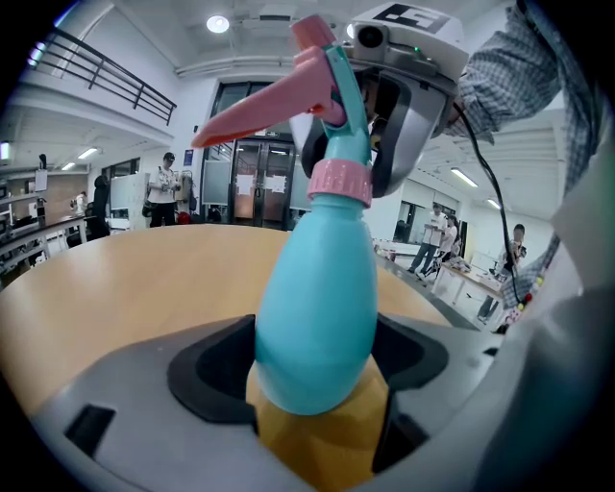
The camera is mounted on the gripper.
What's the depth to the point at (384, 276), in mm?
The depth is 336 mm.
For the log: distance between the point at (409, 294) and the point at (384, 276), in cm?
8.3 cm or so.
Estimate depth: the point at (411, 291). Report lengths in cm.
Depth: 27.1 cm.
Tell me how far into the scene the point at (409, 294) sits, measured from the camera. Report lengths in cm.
Estimated at 25.9 cm.
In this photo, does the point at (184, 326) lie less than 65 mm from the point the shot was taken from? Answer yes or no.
no
